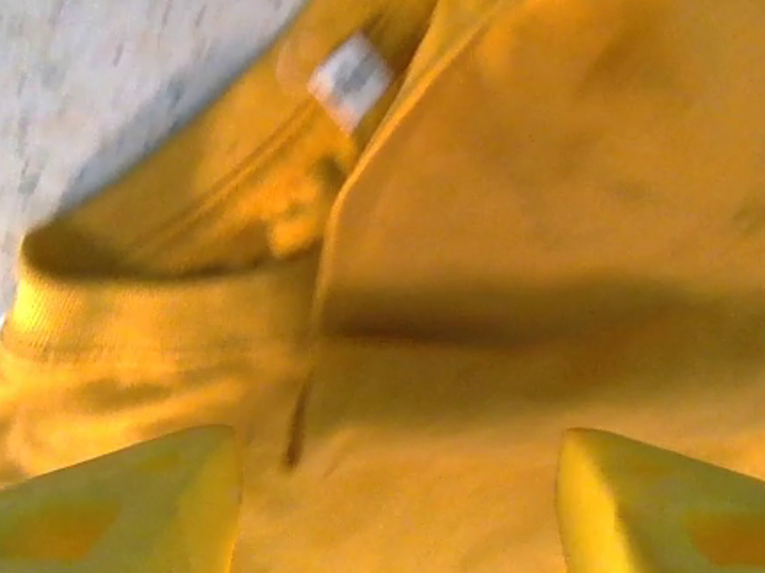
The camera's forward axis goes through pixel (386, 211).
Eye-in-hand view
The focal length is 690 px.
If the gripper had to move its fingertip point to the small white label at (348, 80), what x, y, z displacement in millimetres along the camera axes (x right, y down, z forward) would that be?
(-10, -66, 75)
